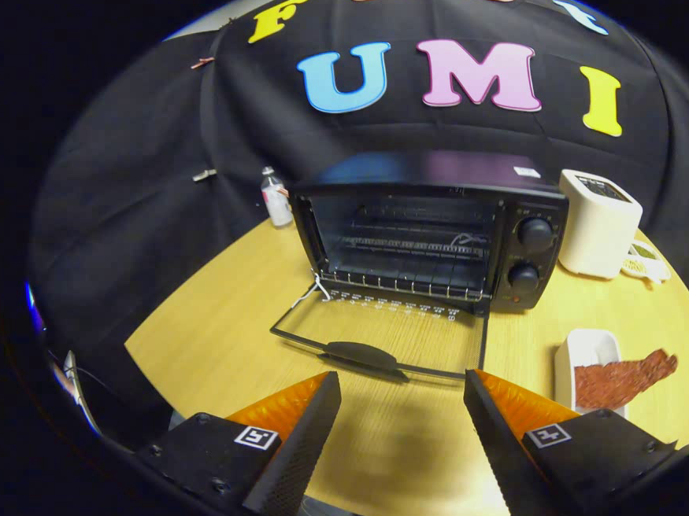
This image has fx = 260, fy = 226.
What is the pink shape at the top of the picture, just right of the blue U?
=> A letter M
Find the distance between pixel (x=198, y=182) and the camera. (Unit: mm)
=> Approx. 964 mm
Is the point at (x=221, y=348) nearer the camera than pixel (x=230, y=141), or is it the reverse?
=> The point at (x=221, y=348)
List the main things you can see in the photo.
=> There is a toaster oven, a small bottle, a white appliance, a white container with a reddish-brown strip, a wooden table, colourful letters on black cloth and two gripper fingers.
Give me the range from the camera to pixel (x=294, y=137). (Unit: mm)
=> Approx. 818 mm
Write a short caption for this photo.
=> A gripper reaches toward an open toaster oven on a wooden table, with colourful letters on a dark cloth behind.
